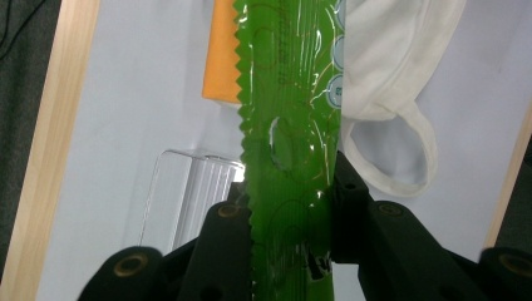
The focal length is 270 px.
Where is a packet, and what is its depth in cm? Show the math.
Location: (290, 29)
Endpoints: (244, 150), (335, 150)
Size in the image = 335 - 244 = 91 px
Physical size: about 2.7 cm
Depth = focal length * physical size / size in the image = 270 * 2.7 / 91 = 8.0 cm
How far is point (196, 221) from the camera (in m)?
0.328
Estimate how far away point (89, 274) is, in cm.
34.8
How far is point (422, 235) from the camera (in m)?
0.063
